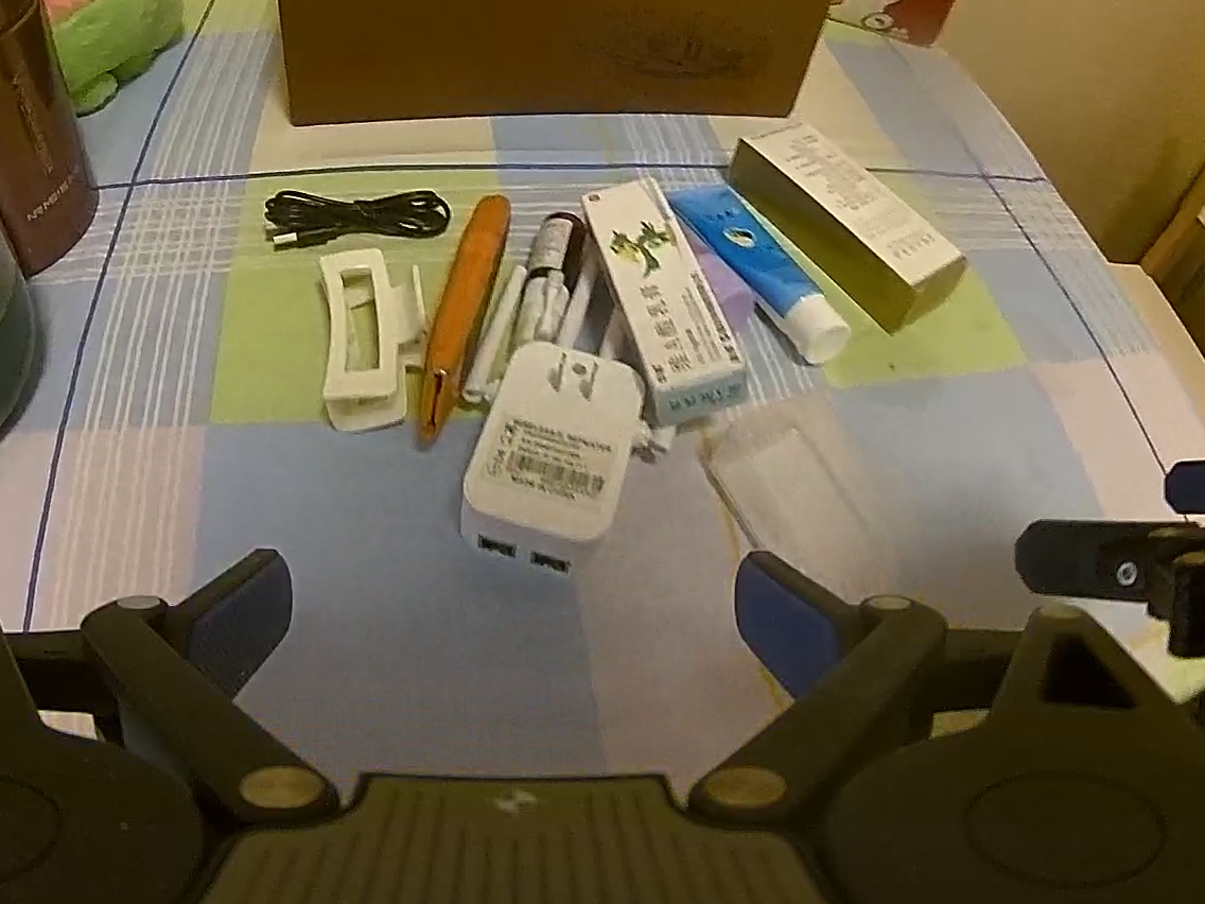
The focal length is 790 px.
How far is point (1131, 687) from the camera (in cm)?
6.1
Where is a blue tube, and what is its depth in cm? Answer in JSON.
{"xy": [765, 274], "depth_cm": 39.3}
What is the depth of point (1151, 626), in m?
0.29
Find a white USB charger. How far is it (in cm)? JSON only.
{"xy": [547, 454], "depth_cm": 29.7}
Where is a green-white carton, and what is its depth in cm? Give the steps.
Pixel: (664, 300)
Edge pixels: (621, 313), (709, 284)
Span in the image = √((709 − 621)² + (313 − 284)²) = 93 px
Physical span ≈ 4.1 cm
Depth = focal length × physical span / span in the image = 790 × 4.1 / 93 = 34.8 cm
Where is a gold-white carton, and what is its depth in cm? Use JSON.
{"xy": [850, 231], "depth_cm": 39.7}
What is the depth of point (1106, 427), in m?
0.37
